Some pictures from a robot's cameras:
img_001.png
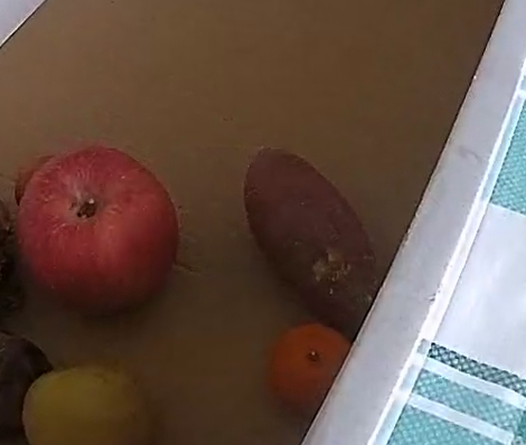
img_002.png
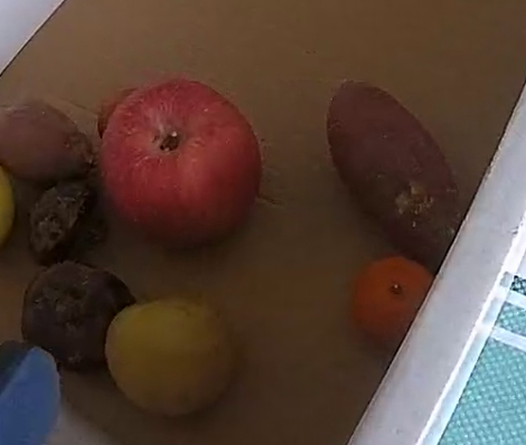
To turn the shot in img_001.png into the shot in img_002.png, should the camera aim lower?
yes
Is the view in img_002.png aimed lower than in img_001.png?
yes
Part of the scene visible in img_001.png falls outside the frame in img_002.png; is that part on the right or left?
right
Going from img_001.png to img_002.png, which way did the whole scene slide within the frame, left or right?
right
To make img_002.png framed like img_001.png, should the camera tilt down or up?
up
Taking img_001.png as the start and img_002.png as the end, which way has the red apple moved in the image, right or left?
right
